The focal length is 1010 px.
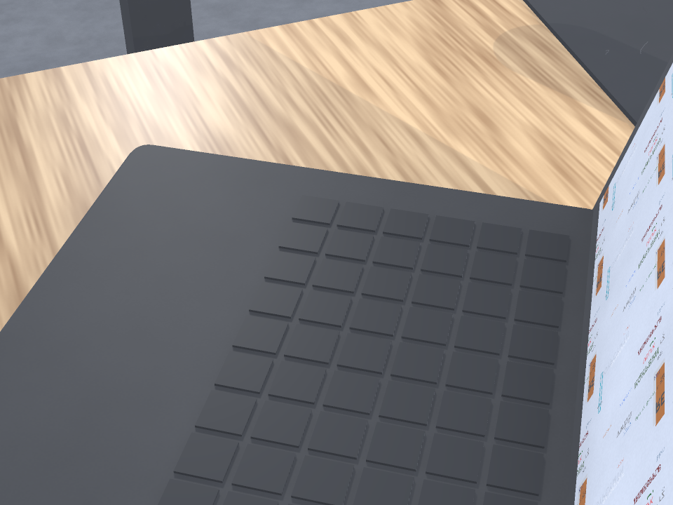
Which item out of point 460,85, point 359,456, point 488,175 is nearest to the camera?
point 359,456

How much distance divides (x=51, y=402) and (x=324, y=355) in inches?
3.67

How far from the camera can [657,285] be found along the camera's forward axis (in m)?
0.288

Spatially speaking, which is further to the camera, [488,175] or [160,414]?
[488,175]

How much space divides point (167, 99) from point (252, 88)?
0.144 feet

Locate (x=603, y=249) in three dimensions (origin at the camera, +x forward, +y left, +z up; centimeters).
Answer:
(37.3, -9.8, 0.1)

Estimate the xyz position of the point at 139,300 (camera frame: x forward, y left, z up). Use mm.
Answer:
(376, 73, -18)

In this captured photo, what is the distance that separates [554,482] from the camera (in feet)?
1.026

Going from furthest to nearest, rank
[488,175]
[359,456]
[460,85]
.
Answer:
1. [460,85]
2. [488,175]
3. [359,456]

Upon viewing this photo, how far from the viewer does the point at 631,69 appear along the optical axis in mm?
529

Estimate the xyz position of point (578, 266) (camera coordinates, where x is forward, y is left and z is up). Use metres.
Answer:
(0.392, -0.094, -0.006)

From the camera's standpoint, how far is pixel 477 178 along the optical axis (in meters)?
0.458

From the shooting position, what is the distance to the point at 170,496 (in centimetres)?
30.7

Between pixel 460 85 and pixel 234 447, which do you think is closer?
pixel 234 447

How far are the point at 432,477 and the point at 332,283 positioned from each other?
0.095m

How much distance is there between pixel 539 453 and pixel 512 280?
83 mm

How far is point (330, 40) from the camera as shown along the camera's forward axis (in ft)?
1.832

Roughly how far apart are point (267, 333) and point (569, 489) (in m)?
0.118

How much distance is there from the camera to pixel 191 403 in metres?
0.337

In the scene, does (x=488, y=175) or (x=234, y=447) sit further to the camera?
(x=488, y=175)

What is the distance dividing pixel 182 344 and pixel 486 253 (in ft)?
0.406

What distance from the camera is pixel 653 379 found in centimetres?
26.3

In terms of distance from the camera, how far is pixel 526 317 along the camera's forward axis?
36.8cm
